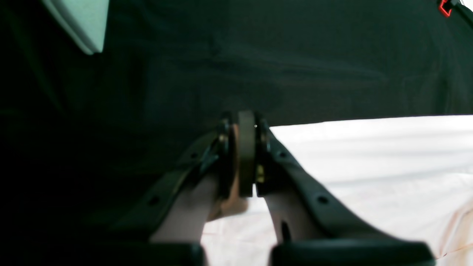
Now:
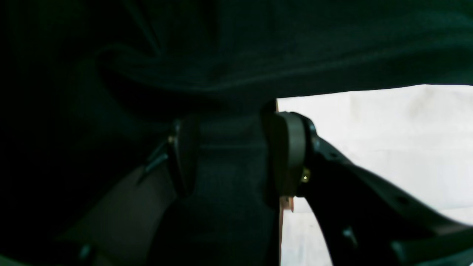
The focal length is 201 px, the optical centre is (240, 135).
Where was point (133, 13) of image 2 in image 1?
[51, 65]
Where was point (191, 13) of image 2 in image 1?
[123, 80]
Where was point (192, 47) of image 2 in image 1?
[117, 118]
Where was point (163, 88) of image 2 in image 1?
[69, 161]
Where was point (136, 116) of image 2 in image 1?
[24, 188]
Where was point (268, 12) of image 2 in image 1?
[202, 101]
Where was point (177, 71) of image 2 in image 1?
[92, 143]
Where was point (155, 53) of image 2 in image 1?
[69, 117]
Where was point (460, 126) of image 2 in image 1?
hidden
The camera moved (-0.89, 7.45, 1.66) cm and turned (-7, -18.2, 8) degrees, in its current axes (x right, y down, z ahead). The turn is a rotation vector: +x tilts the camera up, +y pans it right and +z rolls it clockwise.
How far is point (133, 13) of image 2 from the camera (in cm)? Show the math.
Match in image 1: (51, 65)
Lens distortion: small
With the camera's turn undone = (51, 65) rotated by (7, 18.2, -8) degrees = (134, 73)
Parallax in y = 73 - 13 = 60 px
Pixels from centre = 73 - 135 = -62 px
Depth = (focal length * move down - pixels from centre * move ahead) / parallax = (201 * 7.45 - (-62) * 1.66) / 60 = (1497.45 - (-102.92)) / 60 = 1600.37 / 60 = 26.7 cm
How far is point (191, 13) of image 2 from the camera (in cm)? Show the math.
Match in image 1: (123, 80)
Lens distortion: small
With the camera's turn undone = (123, 80) rotated by (7, 18.2, -8) degrees = (187, 73)
Parallax in y = 73 - 13 = 60 px
Pixels from centre = 73 - 135 = -62 px
Depth = (focal length * move down - pixels from centre * move ahead) / parallax = (201 * 7.45 - (-62) * 1.66) / 60 = (1497.45 - (-102.92)) / 60 = 1600.37 / 60 = 26.7 cm
